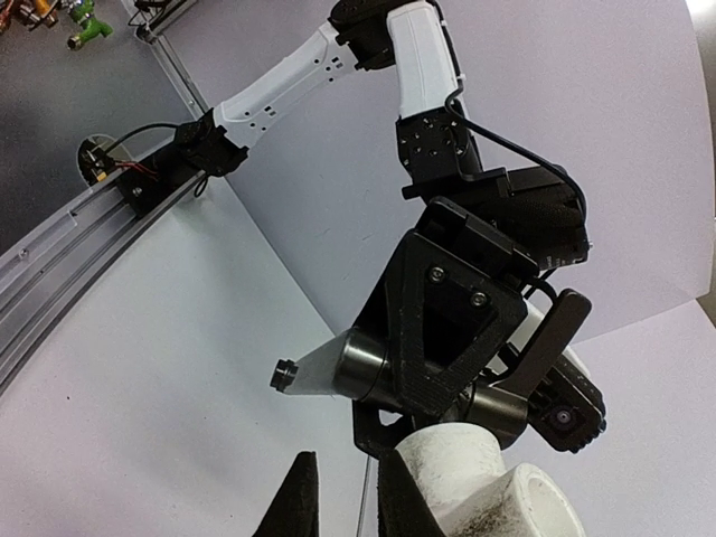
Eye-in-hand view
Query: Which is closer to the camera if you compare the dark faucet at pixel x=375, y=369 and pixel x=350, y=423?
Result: the dark faucet at pixel x=375, y=369
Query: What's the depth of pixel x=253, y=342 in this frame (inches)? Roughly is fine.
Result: 25 in
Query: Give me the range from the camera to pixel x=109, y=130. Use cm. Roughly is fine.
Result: 46 cm
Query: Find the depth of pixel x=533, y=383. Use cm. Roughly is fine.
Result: 14 cm
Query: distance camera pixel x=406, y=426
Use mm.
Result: 136 mm
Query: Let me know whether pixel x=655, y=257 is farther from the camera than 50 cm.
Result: yes
